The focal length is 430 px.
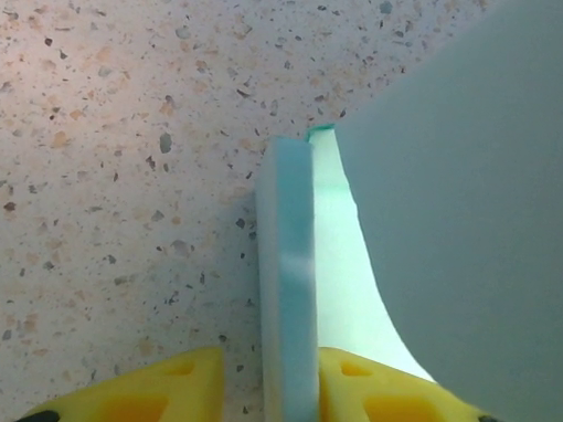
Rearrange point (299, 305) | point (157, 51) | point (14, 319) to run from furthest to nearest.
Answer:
1. point (157, 51)
2. point (14, 319)
3. point (299, 305)

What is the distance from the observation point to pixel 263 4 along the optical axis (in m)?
0.130

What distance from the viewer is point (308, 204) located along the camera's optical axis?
75 millimetres

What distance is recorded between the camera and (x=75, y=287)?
0.102 m

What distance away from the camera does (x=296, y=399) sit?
7.2cm

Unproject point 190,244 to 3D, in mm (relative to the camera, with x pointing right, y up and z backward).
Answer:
(-24, -9, -111)

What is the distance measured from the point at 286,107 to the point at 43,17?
0.071 m

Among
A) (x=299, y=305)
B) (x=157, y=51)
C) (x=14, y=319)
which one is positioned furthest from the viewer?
(x=157, y=51)

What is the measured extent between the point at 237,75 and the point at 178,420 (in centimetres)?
9.3

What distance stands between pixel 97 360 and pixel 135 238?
0.031m

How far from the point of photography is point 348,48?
0.134m

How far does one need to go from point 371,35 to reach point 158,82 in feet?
0.226

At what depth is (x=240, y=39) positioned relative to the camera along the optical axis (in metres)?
0.126

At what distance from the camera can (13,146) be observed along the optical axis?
104mm

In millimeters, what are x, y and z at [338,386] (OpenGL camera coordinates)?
(9, -29, -71)

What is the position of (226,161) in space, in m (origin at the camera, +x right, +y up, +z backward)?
(-0.015, 0.014, -0.118)

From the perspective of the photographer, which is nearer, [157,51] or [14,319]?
[14,319]

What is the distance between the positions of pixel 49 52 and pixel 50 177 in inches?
1.36

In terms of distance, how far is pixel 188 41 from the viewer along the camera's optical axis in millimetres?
122

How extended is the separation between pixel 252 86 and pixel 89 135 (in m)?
0.047

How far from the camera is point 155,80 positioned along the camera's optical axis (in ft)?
0.384

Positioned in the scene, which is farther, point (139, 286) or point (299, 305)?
point (139, 286)

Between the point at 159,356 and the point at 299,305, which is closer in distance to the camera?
the point at 299,305
